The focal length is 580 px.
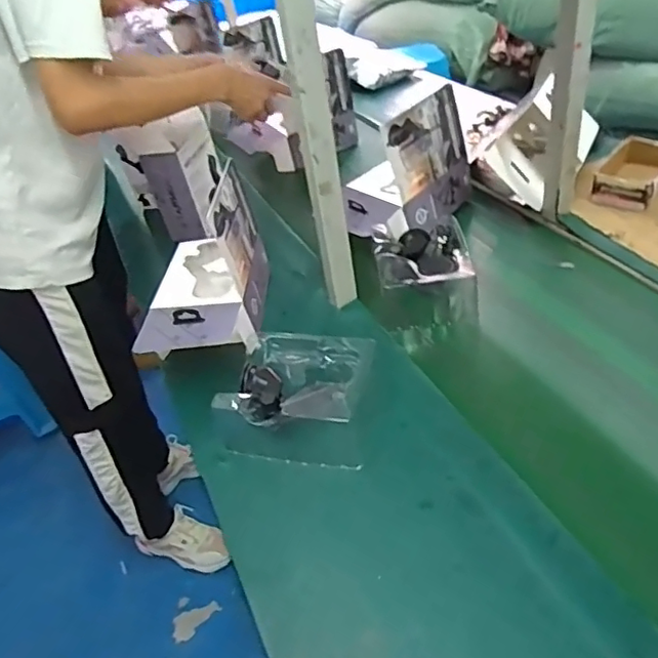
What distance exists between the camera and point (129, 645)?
1.366 m

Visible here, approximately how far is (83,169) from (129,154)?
0.376 metres

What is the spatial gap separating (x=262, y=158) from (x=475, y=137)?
0.538m

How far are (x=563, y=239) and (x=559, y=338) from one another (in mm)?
267

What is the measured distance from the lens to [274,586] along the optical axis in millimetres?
635

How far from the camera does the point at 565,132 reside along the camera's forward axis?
990mm

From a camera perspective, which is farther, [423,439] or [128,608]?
[128,608]

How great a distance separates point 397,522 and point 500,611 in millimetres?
146

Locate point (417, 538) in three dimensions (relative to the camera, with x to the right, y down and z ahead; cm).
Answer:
(10.0, 23.6, 65.7)

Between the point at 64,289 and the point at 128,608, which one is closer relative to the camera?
the point at 64,289

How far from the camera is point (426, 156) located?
1086mm

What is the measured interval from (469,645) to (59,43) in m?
0.940

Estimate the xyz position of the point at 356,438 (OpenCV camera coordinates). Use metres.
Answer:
(0.036, 0.144, 0.770)

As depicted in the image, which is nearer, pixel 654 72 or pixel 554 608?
pixel 554 608

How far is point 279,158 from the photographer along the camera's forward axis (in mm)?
1445

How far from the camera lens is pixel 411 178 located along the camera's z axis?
107.8 cm

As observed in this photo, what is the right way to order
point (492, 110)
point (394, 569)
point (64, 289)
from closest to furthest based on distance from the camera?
point (394, 569)
point (64, 289)
point (492, 110)

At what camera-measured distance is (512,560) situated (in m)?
0.614

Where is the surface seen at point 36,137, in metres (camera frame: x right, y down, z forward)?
(-0.474, -0.309, 0.946)

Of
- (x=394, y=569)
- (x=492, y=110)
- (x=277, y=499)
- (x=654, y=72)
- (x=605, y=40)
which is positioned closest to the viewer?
(x=394, y=569)

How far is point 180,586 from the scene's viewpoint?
1432 millimetres

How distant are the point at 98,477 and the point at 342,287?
68.4cm

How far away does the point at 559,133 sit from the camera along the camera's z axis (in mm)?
993
